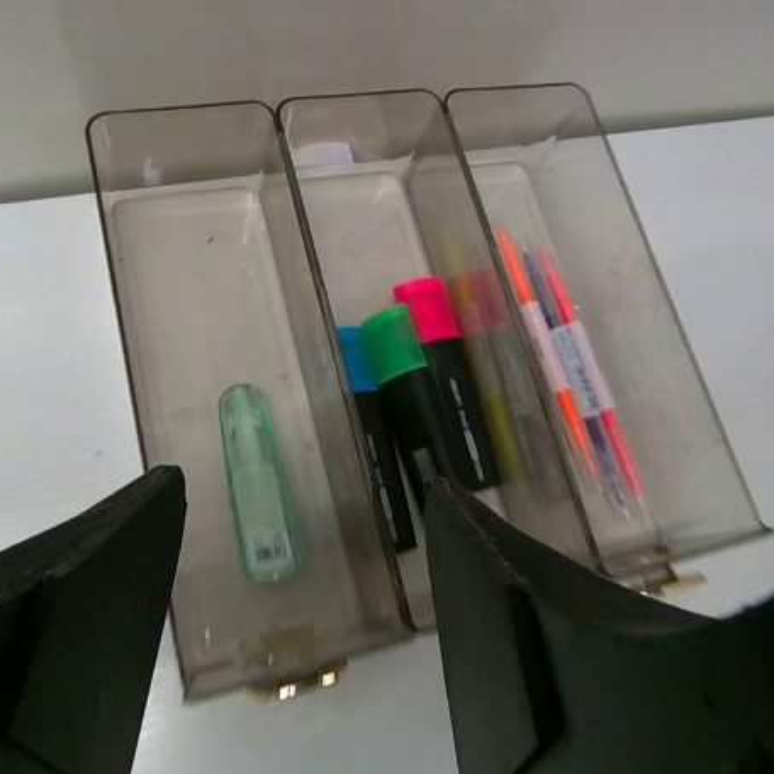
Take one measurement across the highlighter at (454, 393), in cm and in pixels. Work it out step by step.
True size: about 10.4 cm
Edge pixels: (416, 279), (486, 488)
Size in pixels = sqrt((486 - 416)^2 + (488 - 279)^2) = 220 px
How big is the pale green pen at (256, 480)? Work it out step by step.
True size: about 8.8 cm
Edge pixels: (234, 385), (279, 579)
Size in pixels = sqrt((279 - 234)^2 + (579 - 385)^2) = 199 px
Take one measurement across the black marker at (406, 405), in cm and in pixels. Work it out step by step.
True size: about 2.4 cm
Edge pixels: (385, 413), (436, 395)
Size in pixels = sqrt((436 - 385)^2 + (413 - 395)^2) = 54 px
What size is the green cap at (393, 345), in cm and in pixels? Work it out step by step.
True size: about 3.1 cm
Edge pixels: (382, 311), (402, 374)
Size in pixels = sqrt((402 - 382)^2 + (374 - 311)^2) = 66 px
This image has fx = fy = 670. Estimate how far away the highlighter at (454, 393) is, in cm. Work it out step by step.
Distance = focal length * true size / size in pixels = 670 * 10.4 / 220 = 31.7 cm
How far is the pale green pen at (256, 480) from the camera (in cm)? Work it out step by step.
Distance = focal length * true size / size in pixels = 670 * 8.8 / 199 = 29.6 cm
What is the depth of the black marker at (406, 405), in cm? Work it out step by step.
Distance = focal length * true size / size in pixels = 670 * 2.4 / 54 = 29.8 cm
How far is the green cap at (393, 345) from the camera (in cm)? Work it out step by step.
Distance = focal length * true size / size in pixels = 670 * 3.1 / 66 = 31.5 cm
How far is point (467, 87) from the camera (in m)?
0.323
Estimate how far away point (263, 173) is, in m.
0.323
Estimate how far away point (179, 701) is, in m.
0.267
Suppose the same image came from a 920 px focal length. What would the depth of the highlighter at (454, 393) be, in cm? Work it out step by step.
Distance = focal length * true size / size in pixels = 920 * 10.4 / 220 = 43.5 cm
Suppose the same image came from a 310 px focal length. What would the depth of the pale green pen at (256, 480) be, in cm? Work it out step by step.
Distance = focal length * true size / size in pixels = 310 * 8.8 / 199 = 13.7 cm
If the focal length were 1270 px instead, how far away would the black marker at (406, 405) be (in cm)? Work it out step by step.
Distance = focal length * true size / size in pixels = 1270 * 2.4 / 54 = 56.4 cm
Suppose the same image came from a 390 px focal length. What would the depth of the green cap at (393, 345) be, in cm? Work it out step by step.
Distance = focal length * true size / size in pixels = 390 * 3.1 / 66 = 18.3 cm
